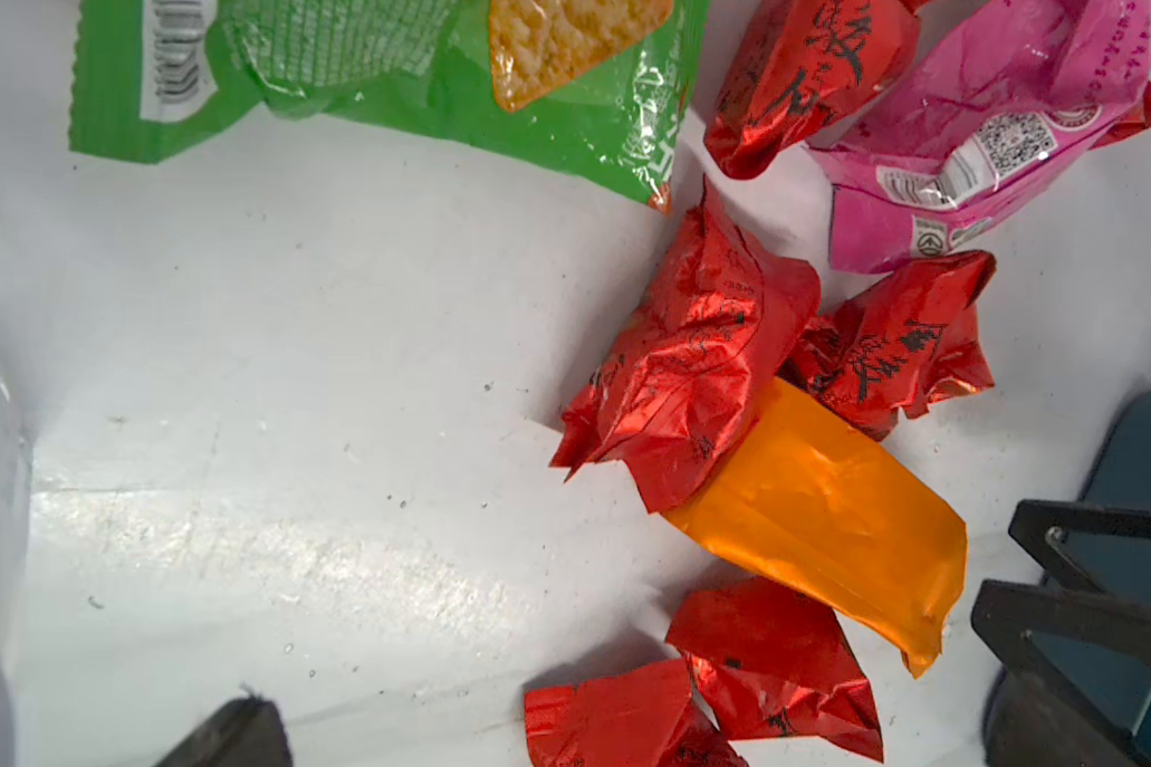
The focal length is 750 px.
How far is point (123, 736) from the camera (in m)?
0.181
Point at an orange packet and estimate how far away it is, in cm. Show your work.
Pixel: (813, 510)
Opposite edges: (798, 589), (890, 455)
Apparent span = √((890 − 798)² + (589 − 455)²) = 163 px
Actual span ≈ 5.0 cm
Distance from the camera = focal length × actual span ÷ apparent span = 750 × 5.0 ÷ 163 = 23.0 cm
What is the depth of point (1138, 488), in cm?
37.2
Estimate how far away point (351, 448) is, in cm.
19.3
